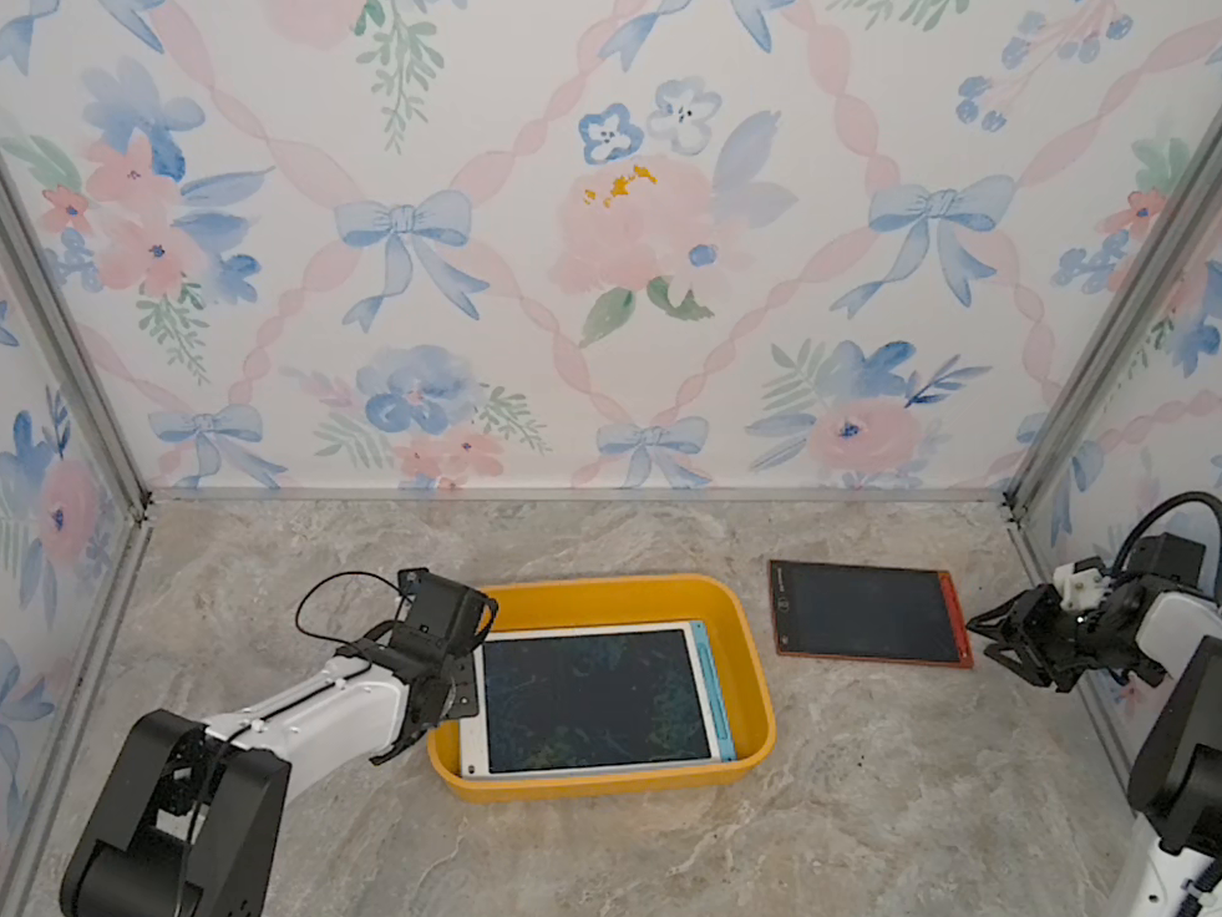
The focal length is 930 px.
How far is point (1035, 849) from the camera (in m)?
0.929
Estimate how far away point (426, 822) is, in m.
0.945
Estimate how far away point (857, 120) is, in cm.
89.6
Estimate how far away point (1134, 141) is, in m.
0.911
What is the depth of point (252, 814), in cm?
49.3
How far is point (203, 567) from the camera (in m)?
1.157
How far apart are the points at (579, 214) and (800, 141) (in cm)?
22.6
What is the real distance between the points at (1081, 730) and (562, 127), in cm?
83.5
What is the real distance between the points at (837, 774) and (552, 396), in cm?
55.3
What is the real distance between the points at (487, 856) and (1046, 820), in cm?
56.8
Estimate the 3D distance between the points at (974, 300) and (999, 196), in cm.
12.4
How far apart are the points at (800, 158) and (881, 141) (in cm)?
7.7
